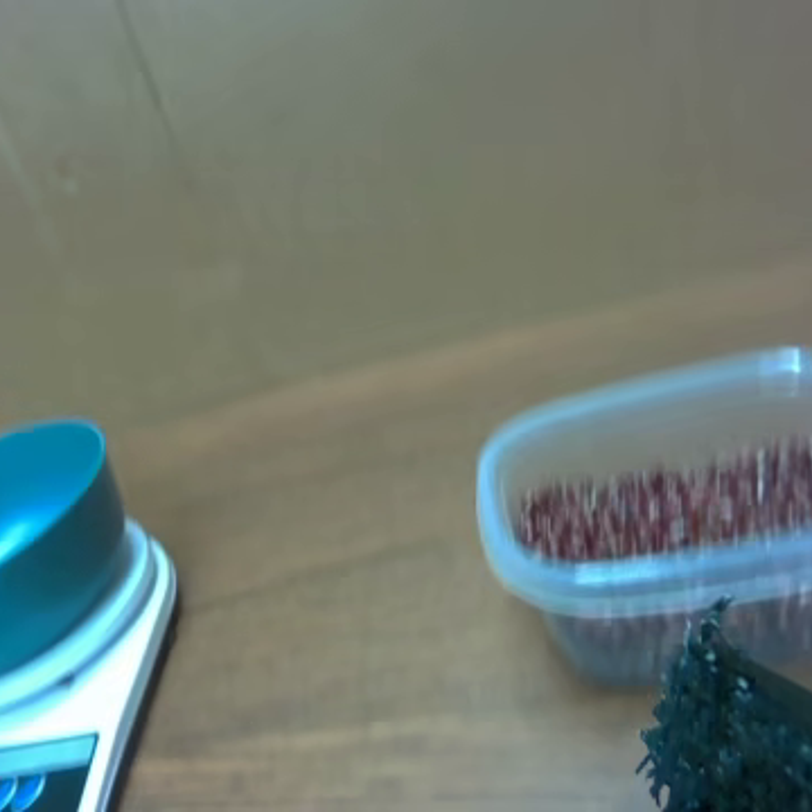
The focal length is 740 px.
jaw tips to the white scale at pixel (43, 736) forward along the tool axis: 0.17 m
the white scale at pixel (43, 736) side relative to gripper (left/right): left
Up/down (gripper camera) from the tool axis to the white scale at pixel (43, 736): down
